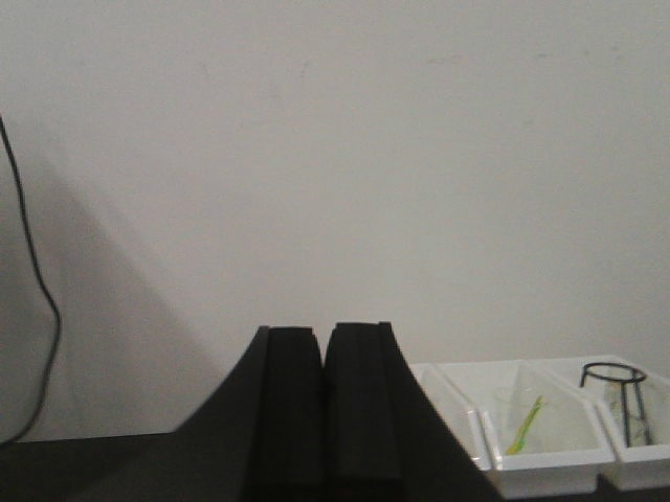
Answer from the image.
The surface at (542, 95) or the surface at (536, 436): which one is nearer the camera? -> The surface at (536, 436).
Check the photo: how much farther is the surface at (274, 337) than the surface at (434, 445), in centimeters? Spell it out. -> Three centimetres.
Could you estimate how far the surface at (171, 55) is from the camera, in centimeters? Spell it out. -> Eighty-six centimetres.
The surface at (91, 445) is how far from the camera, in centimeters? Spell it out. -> Eighty-four centimetres.
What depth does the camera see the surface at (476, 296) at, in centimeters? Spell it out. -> Ninety-three centimetres.
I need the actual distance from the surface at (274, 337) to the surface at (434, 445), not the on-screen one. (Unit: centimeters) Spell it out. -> Four centimetres.
